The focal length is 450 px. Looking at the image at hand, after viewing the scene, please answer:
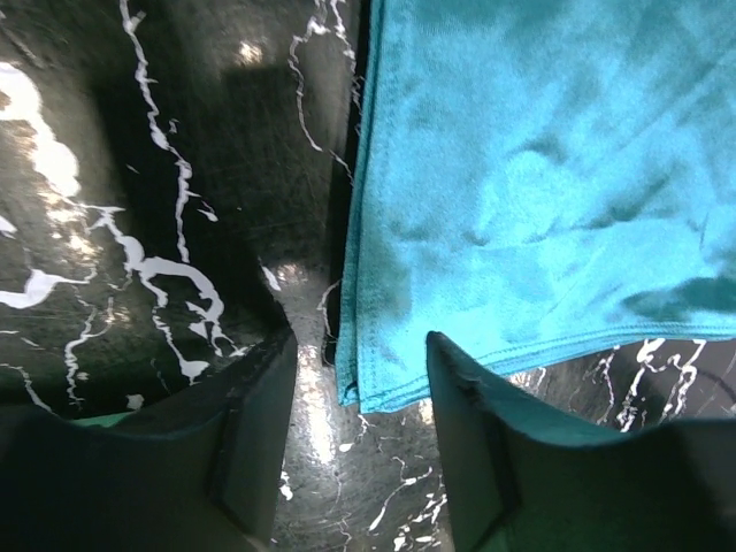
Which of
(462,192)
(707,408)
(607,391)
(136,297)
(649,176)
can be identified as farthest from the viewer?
(707,408)

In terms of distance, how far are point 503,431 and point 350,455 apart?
14.8 cm

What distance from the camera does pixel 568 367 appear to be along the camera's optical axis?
0.234m

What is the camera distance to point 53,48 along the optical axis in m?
0.090

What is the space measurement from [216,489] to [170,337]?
0.077 m

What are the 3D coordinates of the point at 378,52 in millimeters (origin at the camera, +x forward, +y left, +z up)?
(115, -2, 59)

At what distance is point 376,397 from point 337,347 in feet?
0.085

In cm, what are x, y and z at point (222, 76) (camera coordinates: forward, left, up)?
(10.4, 3.5, 4.8)

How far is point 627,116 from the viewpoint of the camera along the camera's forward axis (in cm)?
15.9

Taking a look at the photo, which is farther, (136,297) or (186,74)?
(136,297)

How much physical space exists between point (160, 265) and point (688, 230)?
0.224 metres

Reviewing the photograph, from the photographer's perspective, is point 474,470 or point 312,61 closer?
point 474,470

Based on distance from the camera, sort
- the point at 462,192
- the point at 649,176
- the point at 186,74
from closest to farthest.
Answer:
1. the point at 186,74
2. the point at 462,192
3. the point at 649,176

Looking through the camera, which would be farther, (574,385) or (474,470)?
(574,385)

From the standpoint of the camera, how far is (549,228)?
0.170 meters

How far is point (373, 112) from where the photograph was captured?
122mm

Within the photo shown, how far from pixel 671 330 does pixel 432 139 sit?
7.24 inches

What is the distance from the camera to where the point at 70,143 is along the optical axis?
0.100 meters

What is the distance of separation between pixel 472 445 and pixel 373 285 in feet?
0.241

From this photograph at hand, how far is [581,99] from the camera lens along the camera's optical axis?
0.147m

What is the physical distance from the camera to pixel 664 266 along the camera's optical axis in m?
0.214

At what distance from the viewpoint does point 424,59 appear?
12.0 cm

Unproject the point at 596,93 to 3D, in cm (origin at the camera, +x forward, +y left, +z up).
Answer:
(14.8, -7.5, 6.2)
